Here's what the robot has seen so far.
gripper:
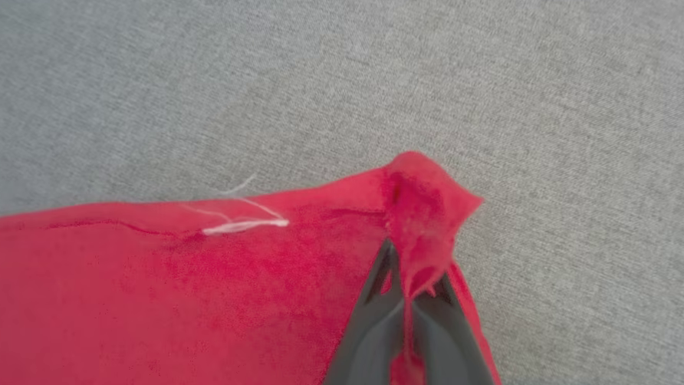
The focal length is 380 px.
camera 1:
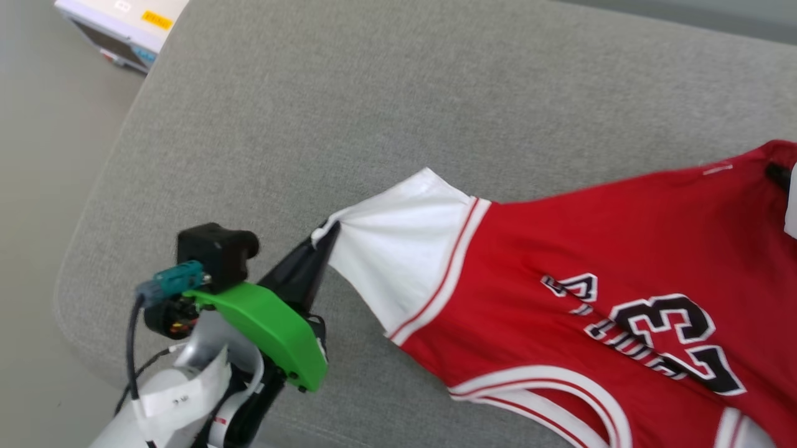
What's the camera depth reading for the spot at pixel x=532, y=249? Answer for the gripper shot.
14.2 centimeters
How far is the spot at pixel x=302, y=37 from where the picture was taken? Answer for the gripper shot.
17.3 centimeters
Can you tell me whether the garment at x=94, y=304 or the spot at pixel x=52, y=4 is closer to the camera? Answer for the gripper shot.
the garment at x=94, y=304
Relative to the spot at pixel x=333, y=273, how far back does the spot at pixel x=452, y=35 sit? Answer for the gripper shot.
3.3 centimeters
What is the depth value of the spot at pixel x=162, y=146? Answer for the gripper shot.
17.2 centimeters
